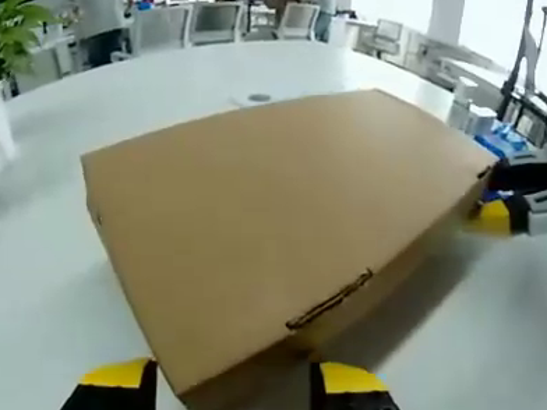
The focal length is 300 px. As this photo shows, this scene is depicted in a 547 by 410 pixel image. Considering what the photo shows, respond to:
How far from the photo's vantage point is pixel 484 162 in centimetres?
19.7

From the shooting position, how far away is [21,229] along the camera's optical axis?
21.9cm

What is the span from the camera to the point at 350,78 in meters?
0.670

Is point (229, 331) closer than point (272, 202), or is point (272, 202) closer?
point (229, 331)

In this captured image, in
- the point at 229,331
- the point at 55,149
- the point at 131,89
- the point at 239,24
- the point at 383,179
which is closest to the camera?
the point at 229,331

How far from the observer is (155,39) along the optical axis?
5.758 ft

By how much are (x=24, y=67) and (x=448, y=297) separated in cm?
58.4

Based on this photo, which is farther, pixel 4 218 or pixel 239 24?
pixel 239 24

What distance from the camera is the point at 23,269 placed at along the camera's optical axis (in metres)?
0.185

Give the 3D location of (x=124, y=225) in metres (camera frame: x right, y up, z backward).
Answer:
(-0.061, -0.008, -0.110)

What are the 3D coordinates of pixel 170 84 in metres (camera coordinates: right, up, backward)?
(-0.205, 0.255, -0.552)

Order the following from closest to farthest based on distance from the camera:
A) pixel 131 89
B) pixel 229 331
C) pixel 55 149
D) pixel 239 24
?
1. pixel 229 331
2. pixel 55 149
3. pixel 131 89
4. pixel 239 24

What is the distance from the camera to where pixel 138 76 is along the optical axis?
0.615 meters

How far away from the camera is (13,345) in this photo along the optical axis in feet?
0.437

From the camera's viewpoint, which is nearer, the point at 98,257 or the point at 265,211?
the point at 265,211

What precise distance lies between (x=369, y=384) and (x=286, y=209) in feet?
0.252

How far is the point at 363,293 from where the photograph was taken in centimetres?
11.5

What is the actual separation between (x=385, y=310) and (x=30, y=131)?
601mm

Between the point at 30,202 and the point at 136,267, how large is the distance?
273 millimetres

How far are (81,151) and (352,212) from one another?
0.368 metres

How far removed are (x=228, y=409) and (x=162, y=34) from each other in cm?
223.8

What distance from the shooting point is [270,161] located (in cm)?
15.0

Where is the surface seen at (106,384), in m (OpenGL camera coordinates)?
(-0.055, -0.061, -0.075)
